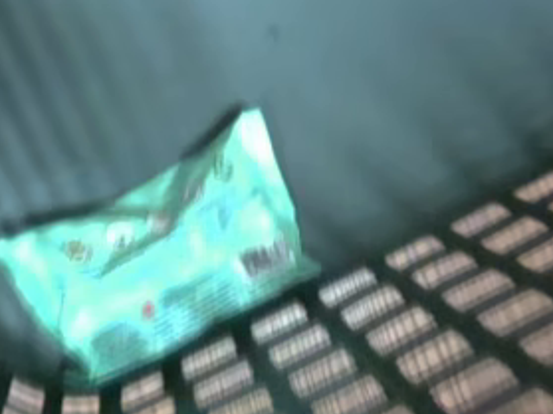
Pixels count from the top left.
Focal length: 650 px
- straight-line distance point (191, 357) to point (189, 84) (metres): 0.118
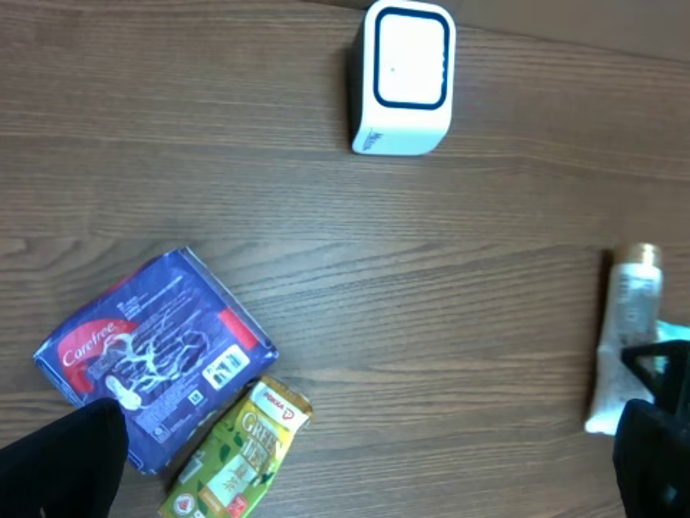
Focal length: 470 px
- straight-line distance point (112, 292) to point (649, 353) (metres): 0.490
